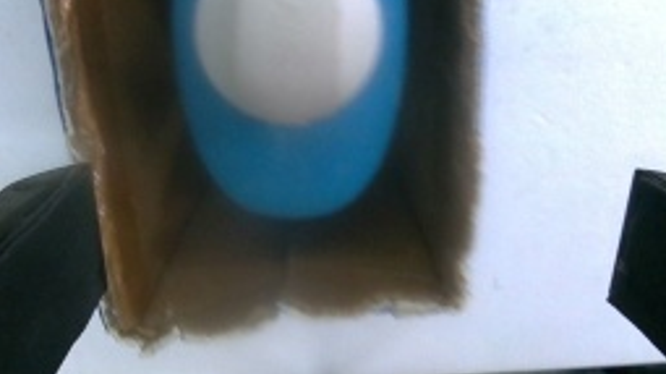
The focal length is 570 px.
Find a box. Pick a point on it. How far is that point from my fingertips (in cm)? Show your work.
Where the fingertips would meet: at (349, 208), depth ≈ 11.4 cm
Box: at (395, 268), depth ≈ 15.4 cm
Forward = object depth − fingertip depth = 15.4 − 11.4 = 4.0 cm
Right of the fingertips ≈ 1.6 cm
Down from the fingertips ≈ 1.9 cm
Straight-line distance = √(forward² + right² + down²) = √(4.0² + 1.6² + 1.9²) = 4.7 cm
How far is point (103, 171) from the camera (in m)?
0.138
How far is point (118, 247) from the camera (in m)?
0.151
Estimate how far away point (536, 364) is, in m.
0.340
